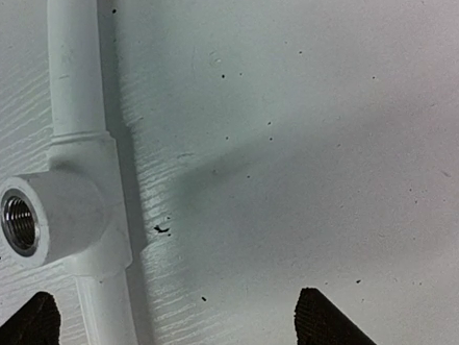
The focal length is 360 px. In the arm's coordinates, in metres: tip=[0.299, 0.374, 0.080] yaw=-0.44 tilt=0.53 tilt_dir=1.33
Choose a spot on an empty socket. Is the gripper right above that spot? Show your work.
Empty socket: at (20, 223)
Going straight down, the gripper lands at: (200, 239)
Gap right in the picture ≈ -0.069 m
Gap up in the picture ≈ 0.016 m
Picture right, in the arm's axes = (cos(yaw), sin(yaw)) = (cos(-0.44), sin(-0.44)) = (0.905, -0.426)
Picture up, in the arm's axes = (-sin(yaw), cos(yaw)) = (0.426, 0.905)
Move = gap right · picture right + gap up · picture up = -0.069 · (0.905, -0.426) + 0.016 · (0.426, 0.905) = (-0.056, 0.044) m
Goal = tip + move = (0.299, 0.374) + (-0.056, 0.044) = (0.243, 0.418) m
Length of the move = √((-0.056)² + 0.044²) = 0.071 m
Lined up (within 0.02 m)? 0.071 ≥ 0.02, so no
